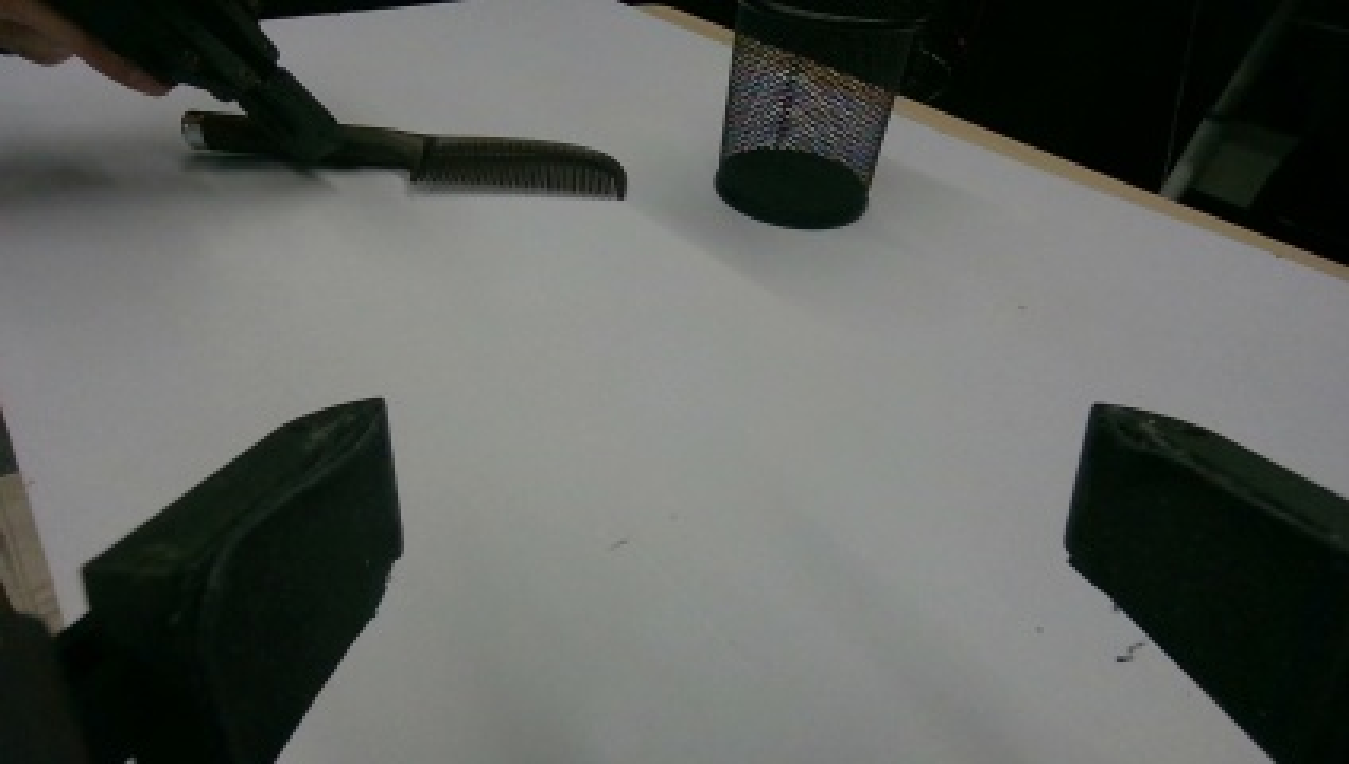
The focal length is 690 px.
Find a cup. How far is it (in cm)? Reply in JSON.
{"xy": [822, 49], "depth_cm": 29.1}
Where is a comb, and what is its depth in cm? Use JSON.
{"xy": [456, 163], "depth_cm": 35.0}
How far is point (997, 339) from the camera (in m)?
0.289
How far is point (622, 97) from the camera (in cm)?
46.1
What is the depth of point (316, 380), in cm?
23.7
